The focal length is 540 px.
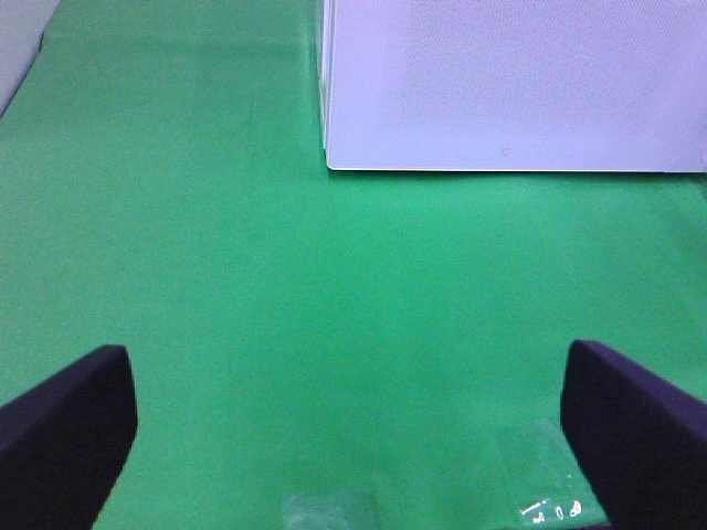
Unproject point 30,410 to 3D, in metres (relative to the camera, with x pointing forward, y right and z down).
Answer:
(0.088, -0.052, 0.027)

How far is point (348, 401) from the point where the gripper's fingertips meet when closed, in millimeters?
270

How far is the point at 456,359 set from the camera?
0.402 meters

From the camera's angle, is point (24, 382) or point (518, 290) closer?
point (24, 382)

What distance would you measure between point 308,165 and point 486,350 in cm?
25.3

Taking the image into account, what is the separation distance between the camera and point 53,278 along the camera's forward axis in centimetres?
44.5

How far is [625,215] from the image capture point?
1.653 feet

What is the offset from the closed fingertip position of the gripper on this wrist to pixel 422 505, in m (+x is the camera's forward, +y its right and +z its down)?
(0.214, 0.043, 0.129)

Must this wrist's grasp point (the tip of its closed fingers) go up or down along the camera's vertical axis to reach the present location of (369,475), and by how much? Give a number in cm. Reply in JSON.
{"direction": "down", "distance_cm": 11.6}

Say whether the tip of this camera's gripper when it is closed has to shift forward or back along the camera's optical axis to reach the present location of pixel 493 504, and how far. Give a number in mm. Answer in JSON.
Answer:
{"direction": "forward", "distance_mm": 215}

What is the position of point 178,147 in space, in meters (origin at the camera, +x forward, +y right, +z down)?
(0.558, -0.176, -0.095)

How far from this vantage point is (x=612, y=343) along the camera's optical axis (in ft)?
1.358

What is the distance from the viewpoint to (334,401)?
1.241 ft

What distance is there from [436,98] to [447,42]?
49 mm

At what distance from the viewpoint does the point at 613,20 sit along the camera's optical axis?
421 mm

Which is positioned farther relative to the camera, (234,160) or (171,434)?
(234,160)

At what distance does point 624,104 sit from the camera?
1.569 feet

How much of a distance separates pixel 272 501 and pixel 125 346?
0.160 m

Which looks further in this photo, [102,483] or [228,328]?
[228,328]

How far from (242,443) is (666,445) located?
1.026 ft

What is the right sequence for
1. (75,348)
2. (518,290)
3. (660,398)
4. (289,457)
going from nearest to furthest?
(660,398), (289,457), (75,348), (518,290)

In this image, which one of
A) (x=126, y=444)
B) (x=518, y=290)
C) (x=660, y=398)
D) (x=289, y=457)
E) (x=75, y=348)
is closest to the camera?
(x=660, y=398)

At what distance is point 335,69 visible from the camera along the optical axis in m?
0.434

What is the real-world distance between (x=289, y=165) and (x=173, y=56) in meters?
0.251

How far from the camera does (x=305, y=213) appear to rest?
0.498 meters

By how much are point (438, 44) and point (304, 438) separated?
12.03 inches

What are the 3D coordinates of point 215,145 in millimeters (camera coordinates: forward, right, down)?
(562, -139, -98)
